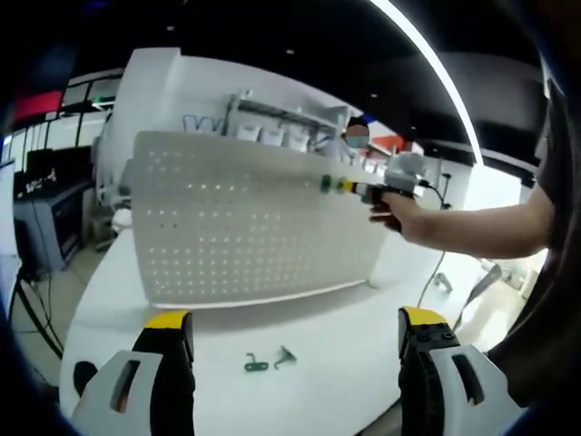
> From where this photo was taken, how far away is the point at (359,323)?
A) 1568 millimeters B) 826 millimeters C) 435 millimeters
C
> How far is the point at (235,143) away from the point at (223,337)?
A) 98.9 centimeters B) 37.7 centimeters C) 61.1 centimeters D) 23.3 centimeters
B
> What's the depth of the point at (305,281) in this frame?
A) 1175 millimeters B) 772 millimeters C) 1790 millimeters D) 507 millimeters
D
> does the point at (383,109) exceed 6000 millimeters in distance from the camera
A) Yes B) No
B
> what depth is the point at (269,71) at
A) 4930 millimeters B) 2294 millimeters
B
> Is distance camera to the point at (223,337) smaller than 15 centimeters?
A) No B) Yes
A
